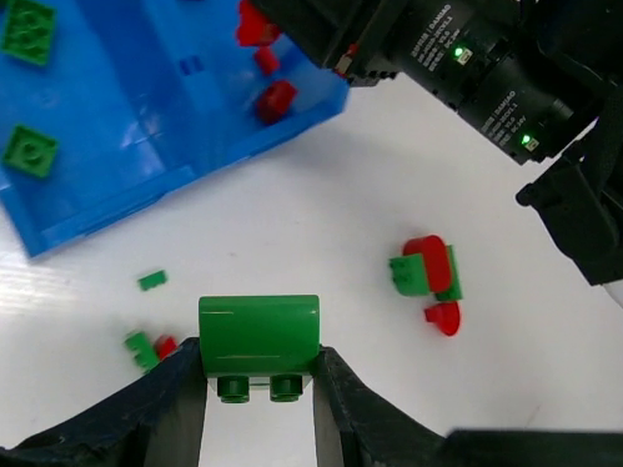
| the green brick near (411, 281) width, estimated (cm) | 3 |
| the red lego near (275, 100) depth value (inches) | 18 |
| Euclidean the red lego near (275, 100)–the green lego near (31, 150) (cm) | 21 |
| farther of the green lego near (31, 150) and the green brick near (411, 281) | green brick |
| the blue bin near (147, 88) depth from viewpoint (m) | 0.38 |
